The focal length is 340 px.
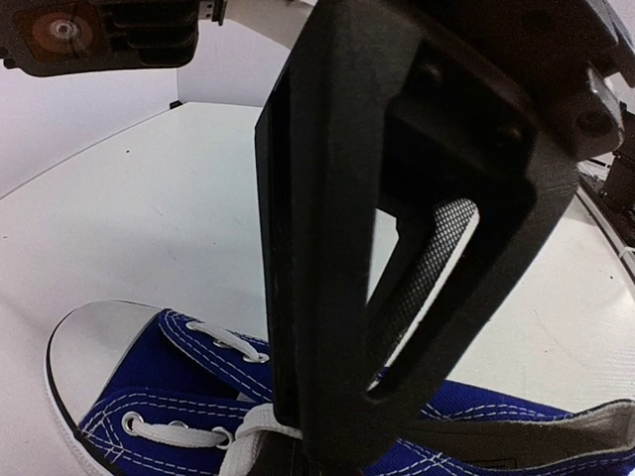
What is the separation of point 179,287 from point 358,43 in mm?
201

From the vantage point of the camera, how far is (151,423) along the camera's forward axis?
0.097m

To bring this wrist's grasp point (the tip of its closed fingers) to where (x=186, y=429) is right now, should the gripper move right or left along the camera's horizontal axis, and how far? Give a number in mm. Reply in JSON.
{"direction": "left", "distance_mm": 42}

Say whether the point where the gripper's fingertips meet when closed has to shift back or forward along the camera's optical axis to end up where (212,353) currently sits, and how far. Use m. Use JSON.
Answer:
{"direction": "forward", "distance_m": 0.019}

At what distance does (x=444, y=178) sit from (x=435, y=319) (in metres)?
0.029

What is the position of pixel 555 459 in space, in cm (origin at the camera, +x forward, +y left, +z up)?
(7.4, -8.3, -7.6)

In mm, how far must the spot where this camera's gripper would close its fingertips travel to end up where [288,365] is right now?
37

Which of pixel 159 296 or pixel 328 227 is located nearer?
pixel 328 227

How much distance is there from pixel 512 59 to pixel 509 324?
199mm

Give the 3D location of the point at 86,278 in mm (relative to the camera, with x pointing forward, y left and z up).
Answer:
(207, 160, -33)

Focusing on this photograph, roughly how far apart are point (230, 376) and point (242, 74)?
0.609 meters

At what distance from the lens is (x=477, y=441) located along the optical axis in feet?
0.286

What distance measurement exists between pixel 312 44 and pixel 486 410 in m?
0.112

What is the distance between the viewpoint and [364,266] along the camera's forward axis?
5.1 cm

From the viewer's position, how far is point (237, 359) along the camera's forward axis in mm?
111

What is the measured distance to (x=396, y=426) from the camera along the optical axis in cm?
5.5

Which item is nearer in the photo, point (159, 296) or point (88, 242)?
point (159, 296)

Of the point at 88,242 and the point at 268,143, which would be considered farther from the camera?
the point at 88,242

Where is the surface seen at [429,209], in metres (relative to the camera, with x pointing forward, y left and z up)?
(0.086, -0.032, 0.006)

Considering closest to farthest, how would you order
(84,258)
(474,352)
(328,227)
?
(328,227) < (474,352) < (84,258)

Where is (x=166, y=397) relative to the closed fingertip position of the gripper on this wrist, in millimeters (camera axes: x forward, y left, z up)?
(9, 51, -7)

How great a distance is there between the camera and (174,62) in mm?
70

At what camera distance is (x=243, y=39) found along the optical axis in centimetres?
55.7

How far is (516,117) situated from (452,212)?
38 millimetres

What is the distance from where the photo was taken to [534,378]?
159 millimetres

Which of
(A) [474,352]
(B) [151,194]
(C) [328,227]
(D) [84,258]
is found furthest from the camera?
(B) [151,194]

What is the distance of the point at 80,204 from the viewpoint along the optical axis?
28.8 centimetres
